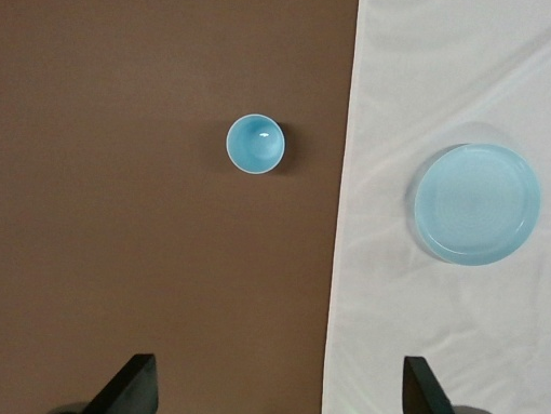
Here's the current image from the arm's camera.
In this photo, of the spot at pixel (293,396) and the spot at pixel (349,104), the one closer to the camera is the spot at pixel (349,104).
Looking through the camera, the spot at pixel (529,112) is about 575 mm away.
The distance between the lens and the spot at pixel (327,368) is 680 mm.
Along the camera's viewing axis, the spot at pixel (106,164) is 660 mm out.
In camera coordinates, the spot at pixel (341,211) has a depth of 632 mm.
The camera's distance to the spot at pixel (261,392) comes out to 702 mm.
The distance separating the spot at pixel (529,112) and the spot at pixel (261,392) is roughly 607 mm.
